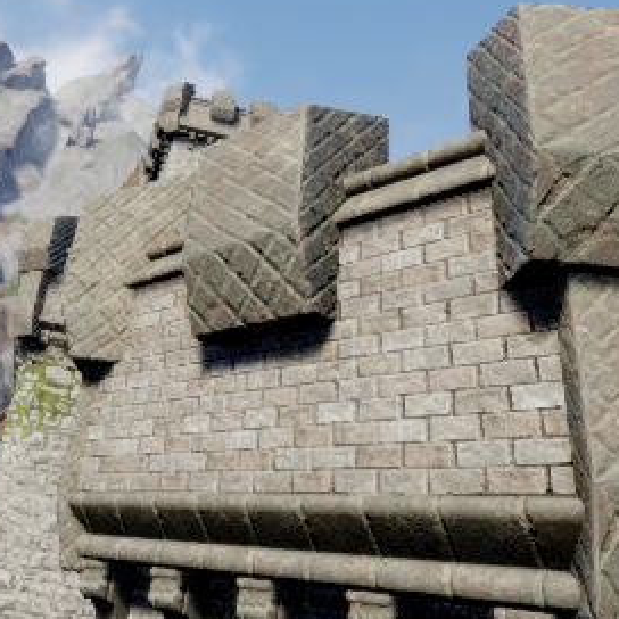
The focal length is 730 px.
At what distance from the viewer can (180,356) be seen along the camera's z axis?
6858 millimetres

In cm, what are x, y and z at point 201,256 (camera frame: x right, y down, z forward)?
(-94, -49, 627)

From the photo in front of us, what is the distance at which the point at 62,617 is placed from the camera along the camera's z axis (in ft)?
69.7

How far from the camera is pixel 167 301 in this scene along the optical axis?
7.26 m

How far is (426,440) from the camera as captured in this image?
4.99 meters

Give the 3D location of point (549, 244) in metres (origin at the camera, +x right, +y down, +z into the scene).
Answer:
(1.37, -0.41, 4.41)

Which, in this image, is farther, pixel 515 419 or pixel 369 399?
pixel 369 399

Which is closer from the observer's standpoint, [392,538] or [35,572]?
[392,538]

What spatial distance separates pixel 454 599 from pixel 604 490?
1165mm

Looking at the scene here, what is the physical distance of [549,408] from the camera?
453 centimetres

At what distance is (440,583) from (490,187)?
2.48 meters

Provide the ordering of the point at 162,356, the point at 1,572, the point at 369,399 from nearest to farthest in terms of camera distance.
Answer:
the point at 369,399 < the point at 162,356 < the point at 1,572

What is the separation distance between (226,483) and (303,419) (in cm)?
86

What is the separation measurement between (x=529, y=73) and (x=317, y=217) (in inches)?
77.2

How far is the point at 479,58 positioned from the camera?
18.4 ft

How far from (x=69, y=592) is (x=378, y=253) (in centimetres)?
1906

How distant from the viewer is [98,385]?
7580 millimetres

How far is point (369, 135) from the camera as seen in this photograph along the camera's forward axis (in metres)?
6.64

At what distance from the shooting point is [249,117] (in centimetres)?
4172

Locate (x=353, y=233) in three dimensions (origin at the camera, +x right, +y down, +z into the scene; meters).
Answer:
(0.34, -0.64, 5.90)

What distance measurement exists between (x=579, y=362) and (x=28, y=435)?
20501 mm

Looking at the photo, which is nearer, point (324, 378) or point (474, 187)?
point (474, 187)

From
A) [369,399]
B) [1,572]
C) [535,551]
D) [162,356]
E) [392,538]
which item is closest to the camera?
[535,551]
